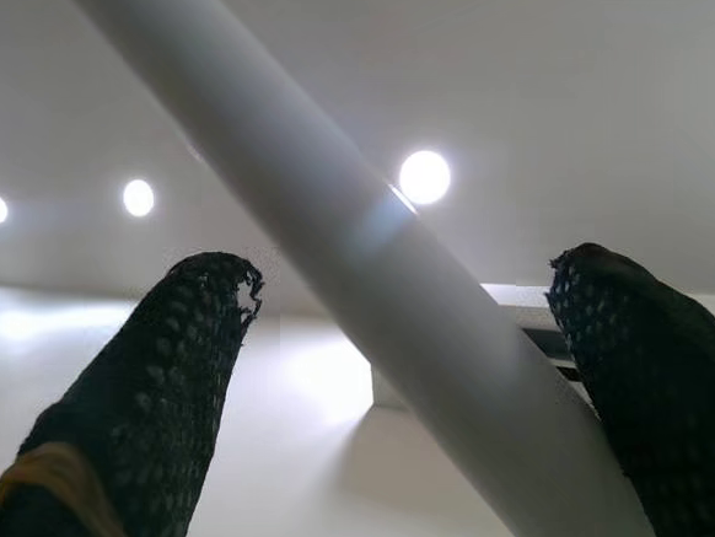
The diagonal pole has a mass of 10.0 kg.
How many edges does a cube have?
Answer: A cube has twelve edges.
Depth of pixel column 457, row 390 from the viewer?
Answer: roughly 8.3 cm
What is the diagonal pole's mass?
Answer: 10.0 kg
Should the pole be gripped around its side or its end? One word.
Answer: Side
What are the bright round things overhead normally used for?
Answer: Lighting the room
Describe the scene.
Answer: The camera looks up at a pale ceiling with several round, glowing lights. A smooth, light-coloured pole crosses the view diagonally between two dark, textured gripper fingers. The fingertips look worn and ragged.
